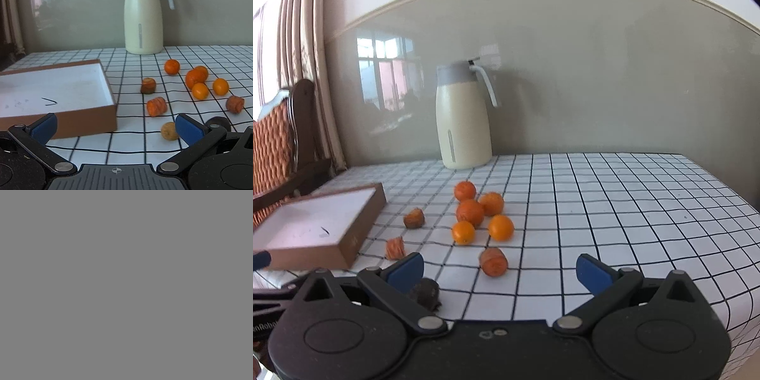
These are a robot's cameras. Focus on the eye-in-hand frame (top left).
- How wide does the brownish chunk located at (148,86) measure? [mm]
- It's about 30 mm across.
